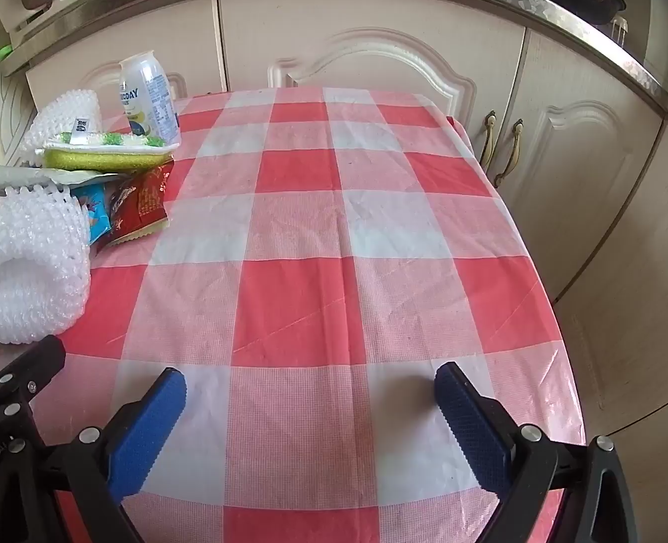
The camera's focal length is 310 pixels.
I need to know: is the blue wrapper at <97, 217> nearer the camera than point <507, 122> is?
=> yep
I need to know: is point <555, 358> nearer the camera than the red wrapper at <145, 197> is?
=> yep
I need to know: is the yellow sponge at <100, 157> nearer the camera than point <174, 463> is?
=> nope
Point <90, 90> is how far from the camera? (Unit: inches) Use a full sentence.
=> From the lens, point <90, 90> is about 7.6 in away.
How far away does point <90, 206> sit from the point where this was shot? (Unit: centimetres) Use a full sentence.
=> From the lens, point <90, 206> is about 14.5 cm away.
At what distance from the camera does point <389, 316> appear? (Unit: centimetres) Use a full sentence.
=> Seen from the camera, point <389, 316> lies at a depth of 13.5 cm.
